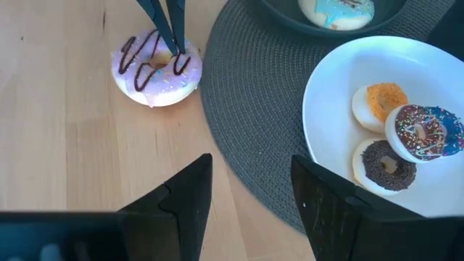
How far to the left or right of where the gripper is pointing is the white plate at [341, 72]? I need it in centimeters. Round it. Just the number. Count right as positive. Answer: 10
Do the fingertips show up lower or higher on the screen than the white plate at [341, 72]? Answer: lower
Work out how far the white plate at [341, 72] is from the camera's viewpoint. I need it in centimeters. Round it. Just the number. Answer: 25
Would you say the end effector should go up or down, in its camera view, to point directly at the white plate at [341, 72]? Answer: up
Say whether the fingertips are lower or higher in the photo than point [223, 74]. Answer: lower
